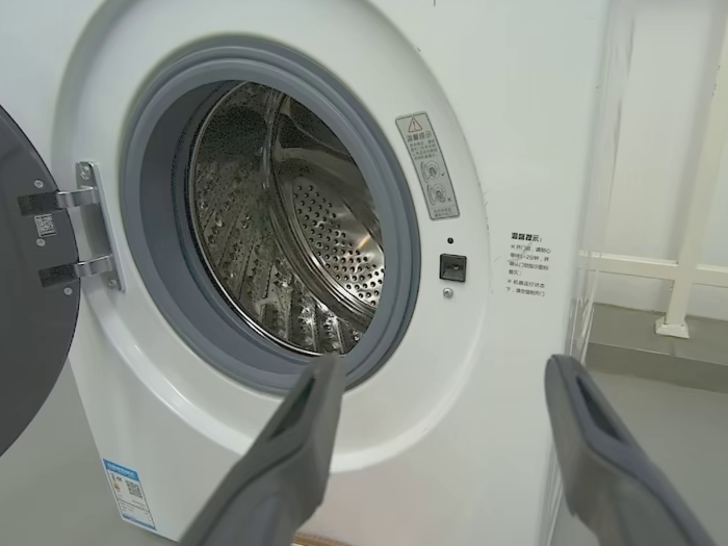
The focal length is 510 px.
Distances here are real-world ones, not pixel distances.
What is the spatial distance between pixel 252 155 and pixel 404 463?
50.5 cm

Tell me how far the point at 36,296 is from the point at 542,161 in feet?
1.62

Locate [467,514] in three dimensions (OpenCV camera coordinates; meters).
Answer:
(0.094, 0.222, 0.456)

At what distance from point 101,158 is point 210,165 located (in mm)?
142

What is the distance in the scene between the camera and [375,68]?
38.2cm

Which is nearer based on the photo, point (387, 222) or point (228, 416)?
point (387, 222)

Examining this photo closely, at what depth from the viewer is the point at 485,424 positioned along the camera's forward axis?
16.39 inches

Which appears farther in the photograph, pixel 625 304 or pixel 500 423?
pixel 625 304

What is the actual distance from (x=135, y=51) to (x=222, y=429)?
1.288 feet

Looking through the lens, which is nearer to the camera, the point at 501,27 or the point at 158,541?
the point at 501,27

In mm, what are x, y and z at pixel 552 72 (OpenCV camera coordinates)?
(119, -127, 313)

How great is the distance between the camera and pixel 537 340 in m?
0.37

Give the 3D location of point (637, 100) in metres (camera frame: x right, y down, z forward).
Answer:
(0.579, -0.369, 1.032)

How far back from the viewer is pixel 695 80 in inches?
38.34

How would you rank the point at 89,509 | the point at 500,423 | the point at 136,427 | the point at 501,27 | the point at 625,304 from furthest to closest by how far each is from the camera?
the point at 625,304
the point at 89,509
the point at 136,427
the point at 500,423
the point at 501,27

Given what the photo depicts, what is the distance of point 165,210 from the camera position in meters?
0.58

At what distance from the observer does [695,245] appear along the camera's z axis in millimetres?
997

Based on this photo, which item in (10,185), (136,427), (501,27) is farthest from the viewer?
(136,427)

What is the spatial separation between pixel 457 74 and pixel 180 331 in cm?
40.7

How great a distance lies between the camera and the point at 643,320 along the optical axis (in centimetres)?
113.3

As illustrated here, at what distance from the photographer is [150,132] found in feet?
1.67

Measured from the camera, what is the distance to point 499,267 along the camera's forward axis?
369mm

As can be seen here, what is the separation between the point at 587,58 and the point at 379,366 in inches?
12.02
